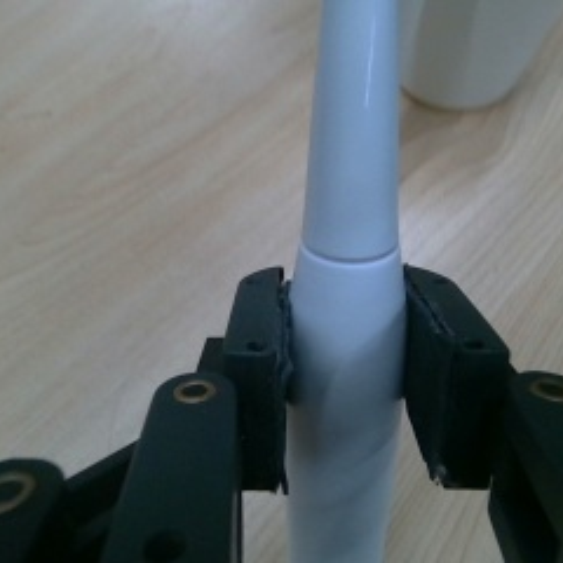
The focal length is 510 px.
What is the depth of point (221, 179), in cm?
24.9
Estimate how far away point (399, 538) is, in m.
0.194
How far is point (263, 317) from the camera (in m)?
0.086
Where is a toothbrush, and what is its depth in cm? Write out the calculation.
Pixel: (346, 294)
Opposite edges: (294, 280), (402, 282)
Span in the image = sqrt((402 - 294)^2 + (282 - 280)^2) = 108 px
Actual span: about 1.9 cm
Distance from the camera = focal length * actual span / span in the image = 510 * 1.9 / 108 = 9.0 cm
